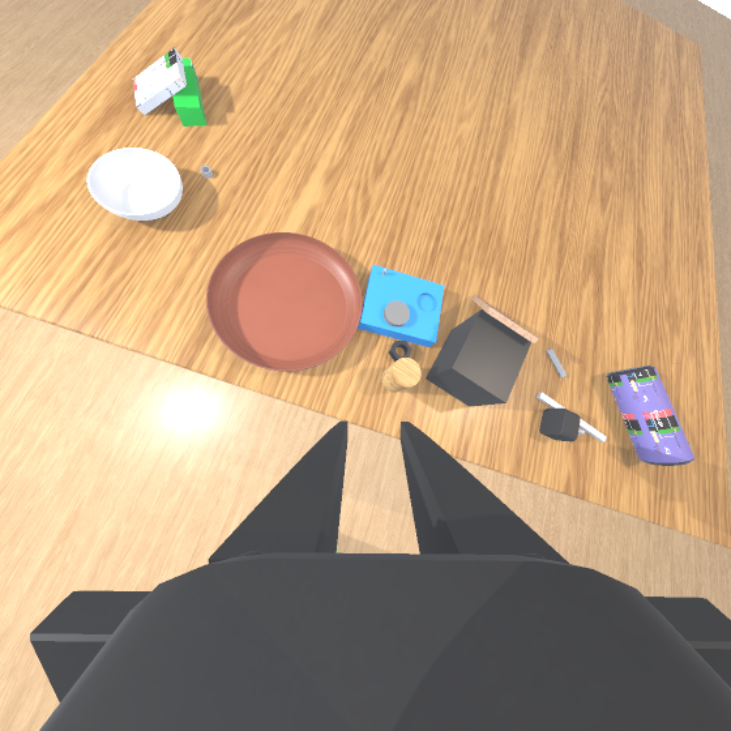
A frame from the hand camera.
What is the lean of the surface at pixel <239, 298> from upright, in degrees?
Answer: 90°
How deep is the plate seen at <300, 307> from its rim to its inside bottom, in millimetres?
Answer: 21 millimeters
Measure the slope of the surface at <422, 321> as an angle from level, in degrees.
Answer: 0°
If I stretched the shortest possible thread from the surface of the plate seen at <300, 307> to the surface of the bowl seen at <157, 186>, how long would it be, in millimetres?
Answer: 90 millimeters
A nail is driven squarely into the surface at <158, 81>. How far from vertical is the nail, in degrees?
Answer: 26°
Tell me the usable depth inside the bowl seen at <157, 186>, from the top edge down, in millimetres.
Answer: 23 millimeters
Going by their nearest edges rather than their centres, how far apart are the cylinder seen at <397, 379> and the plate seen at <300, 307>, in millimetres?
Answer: 59 millimeters
